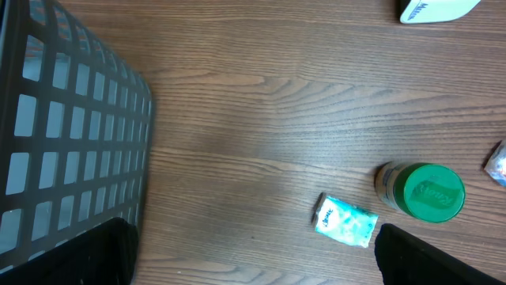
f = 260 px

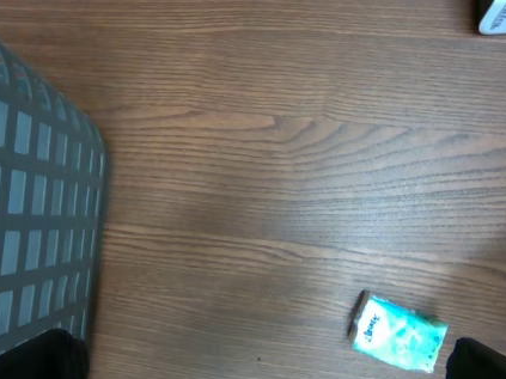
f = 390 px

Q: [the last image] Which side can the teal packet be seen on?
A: right
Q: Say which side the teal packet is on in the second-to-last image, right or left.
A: right
